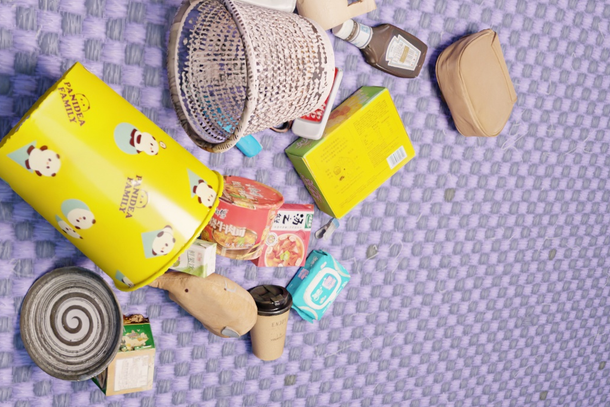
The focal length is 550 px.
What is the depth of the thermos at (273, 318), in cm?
104.3
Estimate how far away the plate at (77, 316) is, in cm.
86.4
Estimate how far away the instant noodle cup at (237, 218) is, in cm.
93.2
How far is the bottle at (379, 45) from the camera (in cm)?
100.2
